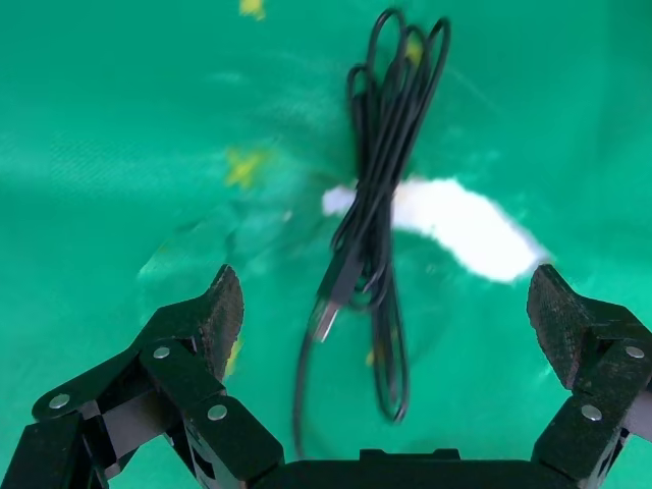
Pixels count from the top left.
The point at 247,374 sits 8 inches from the camera.
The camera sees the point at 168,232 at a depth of 7 inches.
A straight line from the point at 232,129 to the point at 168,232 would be 2 inches long.
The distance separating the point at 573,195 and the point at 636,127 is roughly 2 inches.
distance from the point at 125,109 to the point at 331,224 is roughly 4 inches
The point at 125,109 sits 7 inches from the camera.
